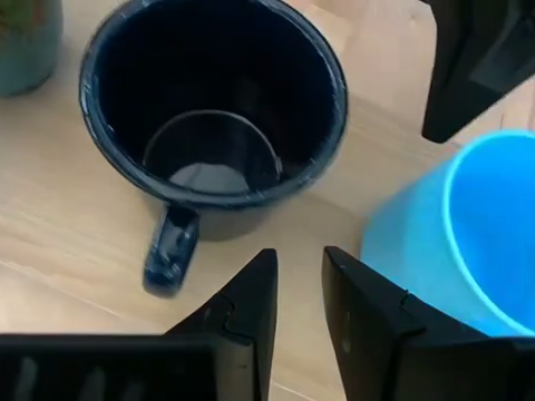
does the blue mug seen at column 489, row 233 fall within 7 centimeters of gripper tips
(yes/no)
no

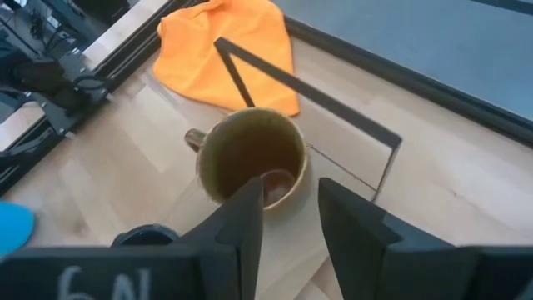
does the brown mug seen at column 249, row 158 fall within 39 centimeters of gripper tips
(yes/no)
yes

